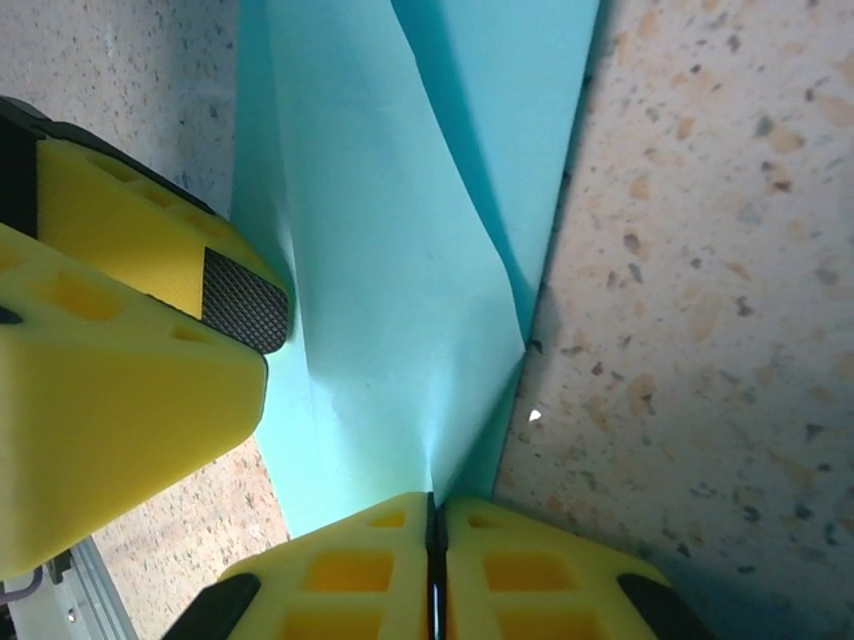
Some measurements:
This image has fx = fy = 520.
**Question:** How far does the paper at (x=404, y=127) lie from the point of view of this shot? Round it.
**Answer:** 9 centimeters.

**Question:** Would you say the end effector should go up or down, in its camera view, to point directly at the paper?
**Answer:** Up.

